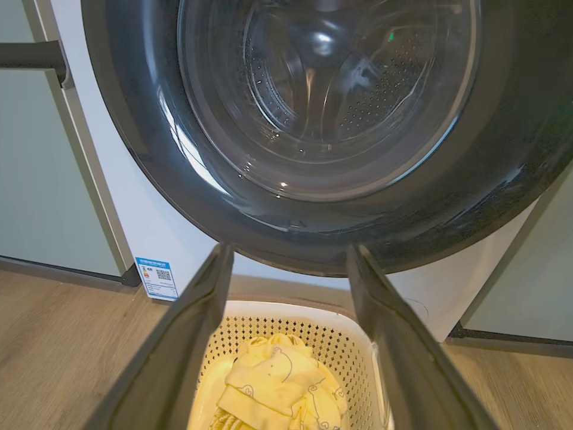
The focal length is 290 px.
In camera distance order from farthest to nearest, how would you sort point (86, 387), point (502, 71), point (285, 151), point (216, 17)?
point (86, 387) > point (285, 151) > point (216, 17) > point (502, 71)

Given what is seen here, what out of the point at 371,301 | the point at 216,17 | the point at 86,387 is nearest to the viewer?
the point at 371,301

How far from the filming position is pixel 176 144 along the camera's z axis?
36.4 centimetres

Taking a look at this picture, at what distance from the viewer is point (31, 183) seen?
18.39 inches

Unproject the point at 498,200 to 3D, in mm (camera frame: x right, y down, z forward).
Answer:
(226, -15, 306)

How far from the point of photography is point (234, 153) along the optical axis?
387 mm

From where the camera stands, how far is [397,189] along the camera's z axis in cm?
34.8

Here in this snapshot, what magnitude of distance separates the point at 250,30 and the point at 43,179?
1.329 ft

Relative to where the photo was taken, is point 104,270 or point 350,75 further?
point 104,270

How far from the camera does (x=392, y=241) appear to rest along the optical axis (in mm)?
367

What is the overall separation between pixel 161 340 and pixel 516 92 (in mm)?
339

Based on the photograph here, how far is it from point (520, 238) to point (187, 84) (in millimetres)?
475

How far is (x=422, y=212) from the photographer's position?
34.5 centimetres

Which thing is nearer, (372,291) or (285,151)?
(372,291)

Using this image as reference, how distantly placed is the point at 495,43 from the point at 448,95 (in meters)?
0.063

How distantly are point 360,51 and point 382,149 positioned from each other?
0.115 metres

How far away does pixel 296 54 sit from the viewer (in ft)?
1.033

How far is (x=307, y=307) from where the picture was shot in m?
0.470

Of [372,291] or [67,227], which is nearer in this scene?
[372,291]

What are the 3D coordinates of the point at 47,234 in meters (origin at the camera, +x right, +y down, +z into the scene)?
(-0.449, 0.037, 0.542)

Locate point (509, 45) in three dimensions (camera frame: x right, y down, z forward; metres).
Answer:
(0.196, -0.149, 0.244)

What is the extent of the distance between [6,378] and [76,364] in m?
0.123

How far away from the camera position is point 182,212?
1.338ft
